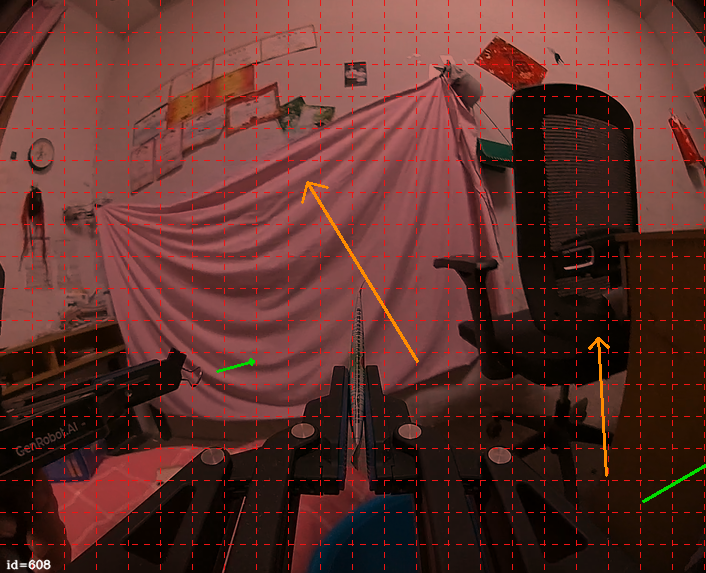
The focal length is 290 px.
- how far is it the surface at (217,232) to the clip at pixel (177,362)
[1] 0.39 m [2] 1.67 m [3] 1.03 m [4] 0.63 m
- 3
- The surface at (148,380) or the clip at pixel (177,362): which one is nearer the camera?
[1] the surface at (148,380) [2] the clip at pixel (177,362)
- 1
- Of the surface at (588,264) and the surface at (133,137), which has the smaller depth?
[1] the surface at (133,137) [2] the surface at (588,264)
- 2
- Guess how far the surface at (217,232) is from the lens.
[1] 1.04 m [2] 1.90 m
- 1
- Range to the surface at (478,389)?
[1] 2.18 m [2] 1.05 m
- 2
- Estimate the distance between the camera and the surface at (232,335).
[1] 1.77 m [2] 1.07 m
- 2
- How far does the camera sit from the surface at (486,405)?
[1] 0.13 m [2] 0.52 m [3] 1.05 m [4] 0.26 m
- 3
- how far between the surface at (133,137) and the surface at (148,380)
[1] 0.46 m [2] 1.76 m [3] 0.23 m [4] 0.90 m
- 2
